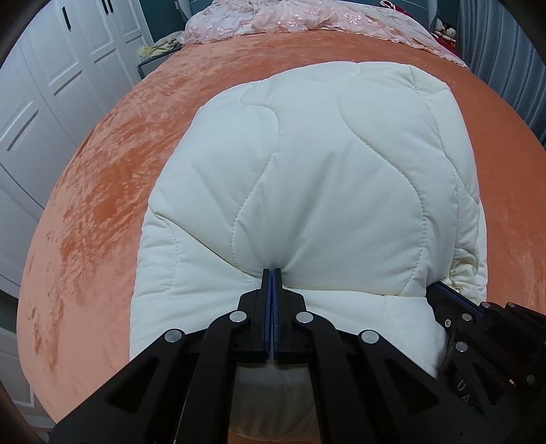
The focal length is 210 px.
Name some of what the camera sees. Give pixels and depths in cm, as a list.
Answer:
- cream quilted coat (324, 178): 10.1 cm
- orange bed (102, 191): 24.4 cm

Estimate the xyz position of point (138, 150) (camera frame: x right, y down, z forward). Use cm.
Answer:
(-22.4, -11.9, 28.2)

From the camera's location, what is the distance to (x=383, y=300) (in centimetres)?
9.8

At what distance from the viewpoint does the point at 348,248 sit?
0.334ft

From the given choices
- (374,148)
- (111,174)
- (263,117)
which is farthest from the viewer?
(111,174)

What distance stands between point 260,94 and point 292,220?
0.10 metres

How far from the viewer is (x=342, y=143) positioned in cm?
9.9

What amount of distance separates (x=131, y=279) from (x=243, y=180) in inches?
6.33

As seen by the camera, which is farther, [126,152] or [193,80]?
[193,80]

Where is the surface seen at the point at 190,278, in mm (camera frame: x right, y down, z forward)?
(-45, 31, 107)

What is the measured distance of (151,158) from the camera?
0.860 feet

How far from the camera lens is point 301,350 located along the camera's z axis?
6.2cm

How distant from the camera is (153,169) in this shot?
0.25m

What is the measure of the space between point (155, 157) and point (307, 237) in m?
0.27

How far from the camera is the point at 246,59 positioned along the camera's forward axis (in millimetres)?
467

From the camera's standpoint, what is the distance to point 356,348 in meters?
0.06

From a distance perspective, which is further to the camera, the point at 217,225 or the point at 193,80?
the point at 193,80
